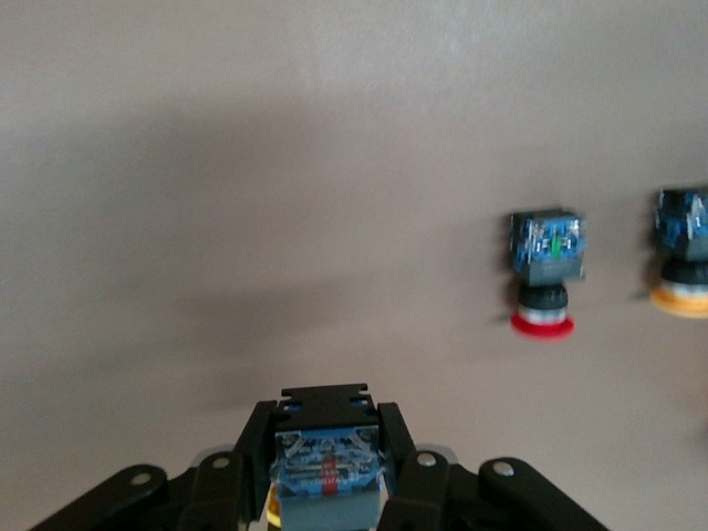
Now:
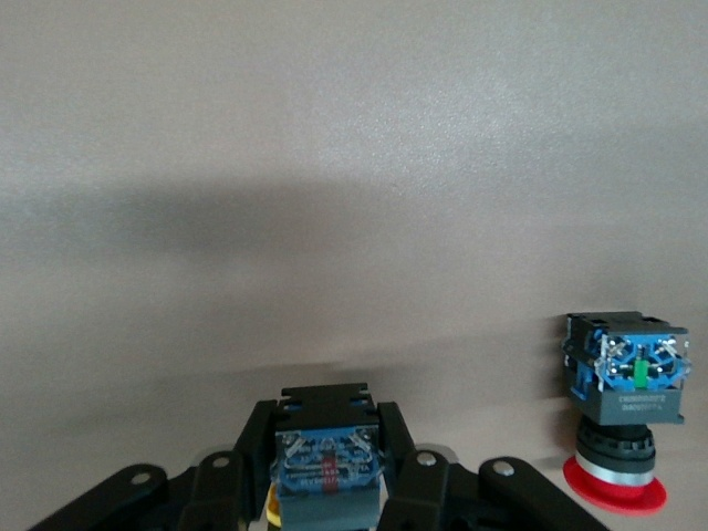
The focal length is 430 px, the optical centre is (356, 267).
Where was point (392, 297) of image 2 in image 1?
[384, 209]
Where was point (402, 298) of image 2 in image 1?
[391, 210]
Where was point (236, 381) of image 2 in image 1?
[278, 277]
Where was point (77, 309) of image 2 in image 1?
[162, 235]
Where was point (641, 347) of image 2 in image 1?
[555, 232]
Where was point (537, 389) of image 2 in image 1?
[490, 269]
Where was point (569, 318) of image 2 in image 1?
[512, 215]
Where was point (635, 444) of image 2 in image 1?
[553, 297]
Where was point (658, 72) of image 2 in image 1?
[571, 28]
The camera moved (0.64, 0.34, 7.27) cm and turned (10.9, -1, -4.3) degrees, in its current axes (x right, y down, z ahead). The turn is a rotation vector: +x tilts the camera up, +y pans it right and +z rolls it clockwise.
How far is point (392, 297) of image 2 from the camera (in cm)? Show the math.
In image 1: (384, 209)
Lens distortion: small
Without the rotation = (384, 209) rotated by (-10.9, 1, 4.3) degrees = (393, 294)
Shift in y = 294 - 297 = -3 px, too small to triangulate
Depth by eye: about 17.7 cm
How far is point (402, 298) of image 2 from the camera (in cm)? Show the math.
In image 1: (391, 210)
Lens distortion: small
Without the rotation = (391, 210) rotated by (-10.9, 1, 4.3) degrees = (399, 295)
Shift in x = 399 - 402 = -3 px, too small to triangulate
Depth by eye: about 17.8 cm
